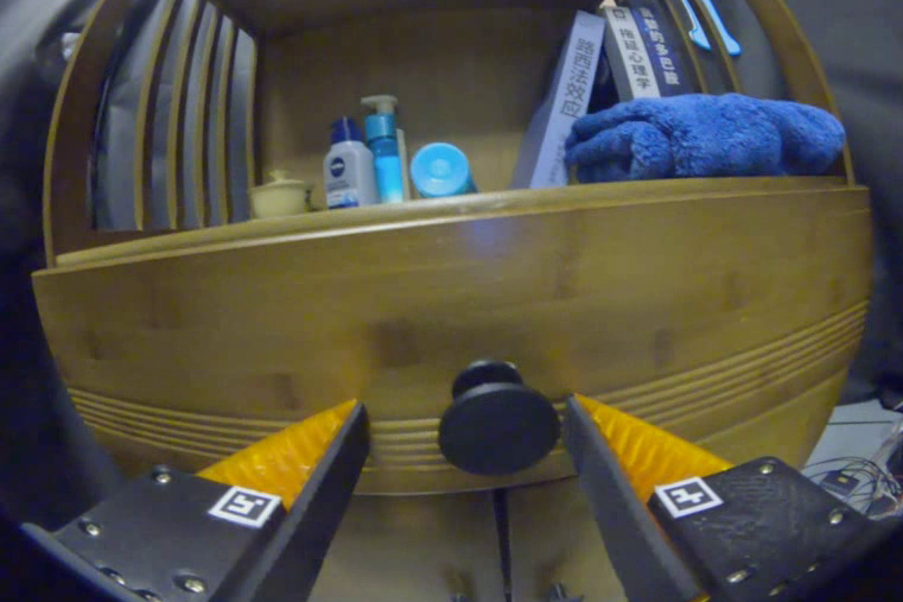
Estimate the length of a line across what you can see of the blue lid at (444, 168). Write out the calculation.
Real size ≈ 3.0 cm
Edges: (411, 174), (469, 165)
Size in pixels = sqrt((469 - 411)^2 + (174 - 165)^2) = 59 px
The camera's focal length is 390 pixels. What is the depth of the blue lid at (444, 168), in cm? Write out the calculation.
Distance from the camera = focal length * real size / size in pixels = 390 * 3.0 / 59 = 19.8 cm
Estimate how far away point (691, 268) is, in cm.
14.2
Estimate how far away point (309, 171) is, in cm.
49.0
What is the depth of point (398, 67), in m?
0.479
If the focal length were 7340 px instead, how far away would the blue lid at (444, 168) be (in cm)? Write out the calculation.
Distance from the camera = focal length * real size / size in pixels = 7340 * 3.0 / 59 = 373.2 cm
